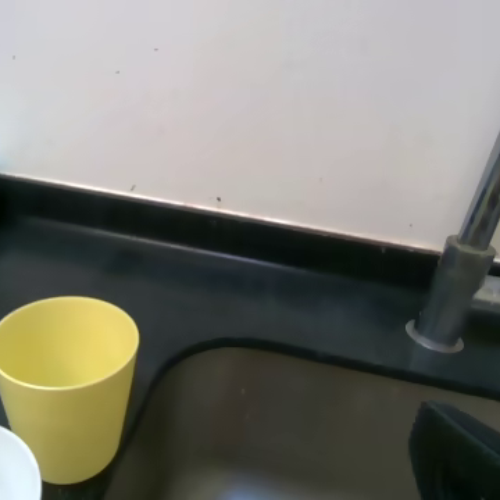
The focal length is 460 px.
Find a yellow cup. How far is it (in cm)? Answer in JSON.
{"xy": [61, 347], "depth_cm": 27.2}
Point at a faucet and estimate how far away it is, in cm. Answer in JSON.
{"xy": [465, 290], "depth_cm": 36.4}
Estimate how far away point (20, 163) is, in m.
0.544
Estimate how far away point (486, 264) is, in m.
0.356
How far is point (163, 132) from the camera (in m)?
0.493
